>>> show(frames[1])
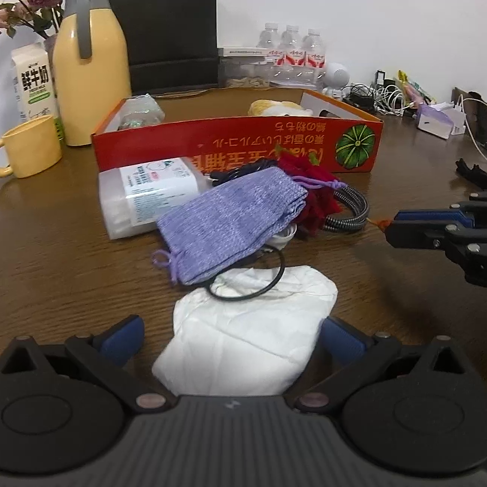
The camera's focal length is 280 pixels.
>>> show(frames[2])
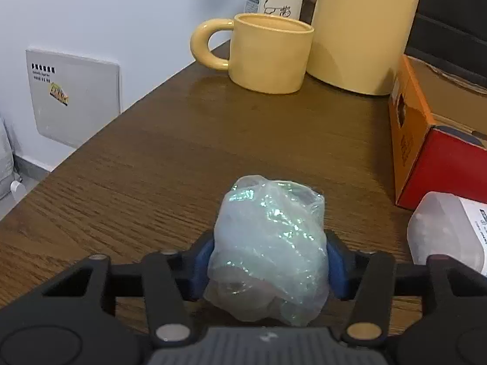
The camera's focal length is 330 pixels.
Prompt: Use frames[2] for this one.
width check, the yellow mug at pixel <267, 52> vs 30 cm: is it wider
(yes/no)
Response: no

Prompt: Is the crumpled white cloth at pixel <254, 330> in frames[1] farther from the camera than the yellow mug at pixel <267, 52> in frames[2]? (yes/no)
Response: no

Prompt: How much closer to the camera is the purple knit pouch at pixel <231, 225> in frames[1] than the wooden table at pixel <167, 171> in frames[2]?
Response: 5.9 cm

